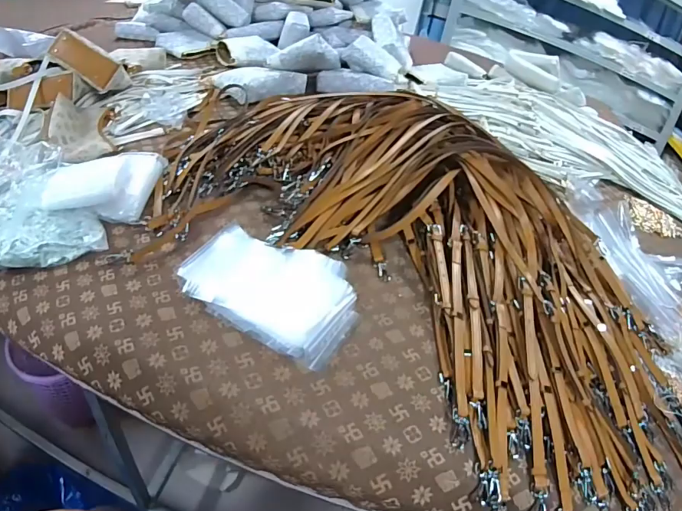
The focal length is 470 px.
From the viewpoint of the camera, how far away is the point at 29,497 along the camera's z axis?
0.761m

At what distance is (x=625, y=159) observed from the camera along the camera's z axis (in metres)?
1.282

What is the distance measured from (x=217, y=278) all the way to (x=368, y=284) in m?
0.219

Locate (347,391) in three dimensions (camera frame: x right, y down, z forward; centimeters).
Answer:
(0.7, 15.5, 52.3)

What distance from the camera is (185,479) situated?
1064mm

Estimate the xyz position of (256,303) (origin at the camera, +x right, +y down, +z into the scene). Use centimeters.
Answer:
(-10.4, 5.9, 57.5)

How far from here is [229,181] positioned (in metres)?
0.819

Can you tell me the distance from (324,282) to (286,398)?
0.165m

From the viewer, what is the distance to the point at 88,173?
2.109 ft

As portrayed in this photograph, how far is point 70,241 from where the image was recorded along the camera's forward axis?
0.606m

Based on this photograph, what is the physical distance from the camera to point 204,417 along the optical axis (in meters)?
0.483

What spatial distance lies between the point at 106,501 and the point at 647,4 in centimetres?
504.7

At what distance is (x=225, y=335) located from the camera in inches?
21.84

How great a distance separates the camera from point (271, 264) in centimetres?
61.3

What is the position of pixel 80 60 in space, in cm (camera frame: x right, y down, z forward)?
(-57.6, -43.8, 87.0)
